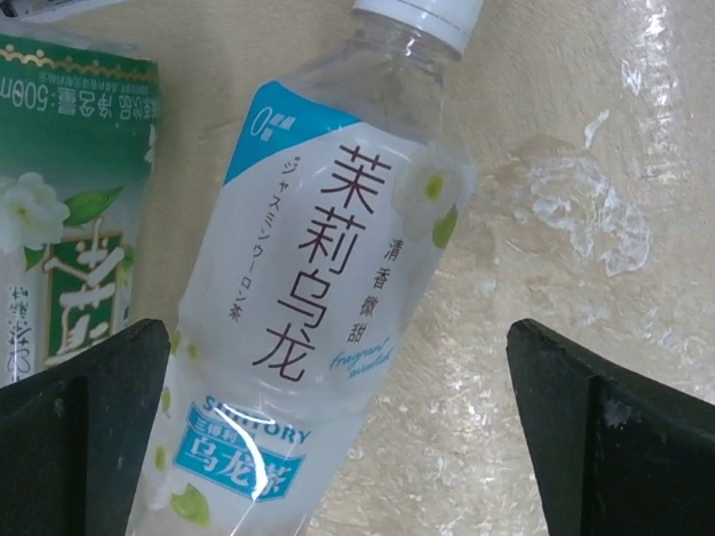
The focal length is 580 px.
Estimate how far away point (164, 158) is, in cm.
19.5
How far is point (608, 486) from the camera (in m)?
0.10
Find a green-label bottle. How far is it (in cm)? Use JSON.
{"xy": [20, 210], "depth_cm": 13.9}
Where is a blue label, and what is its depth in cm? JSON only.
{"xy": [236, 455], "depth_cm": 15.2}
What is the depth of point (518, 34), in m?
0.17
